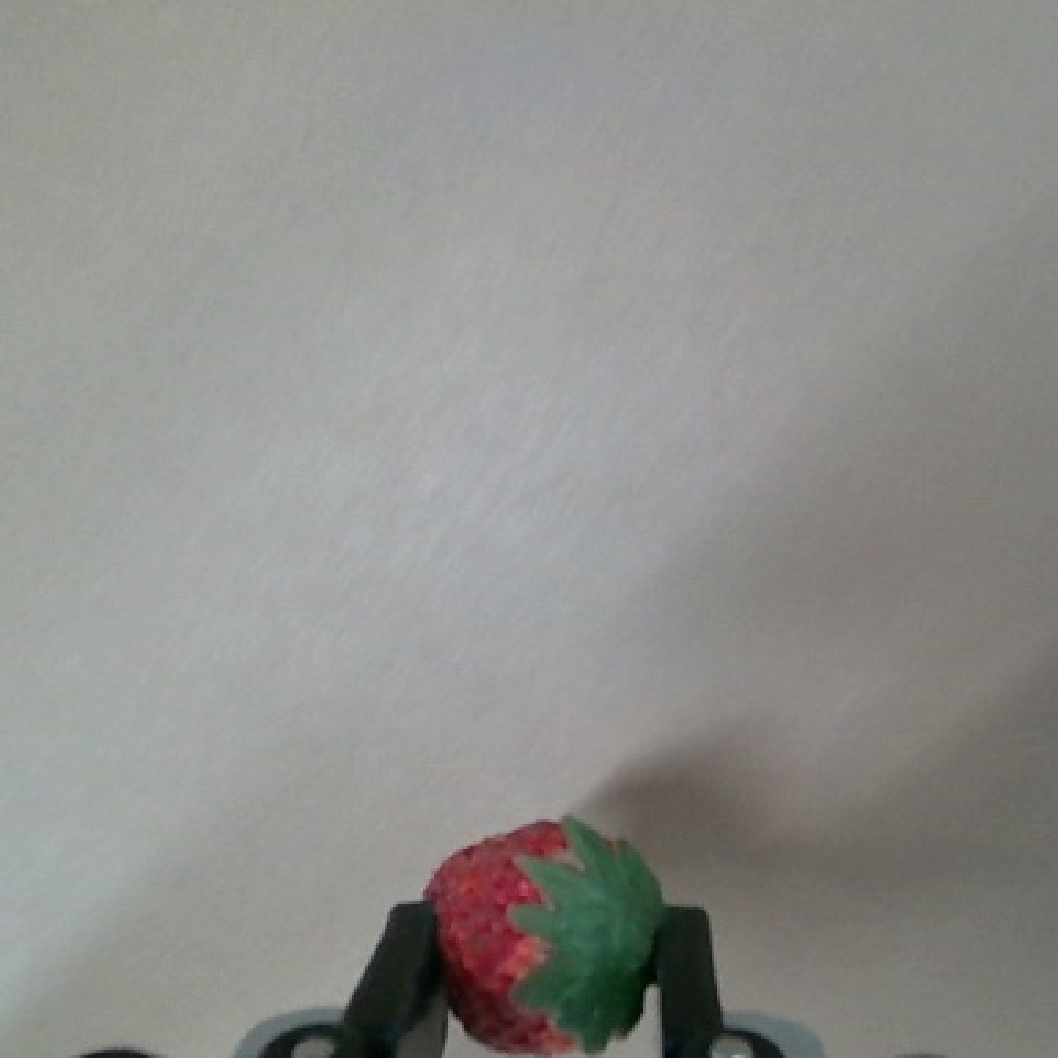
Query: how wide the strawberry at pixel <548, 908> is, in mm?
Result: 31 mm
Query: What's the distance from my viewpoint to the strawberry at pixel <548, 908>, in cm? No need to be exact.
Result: 15 cm
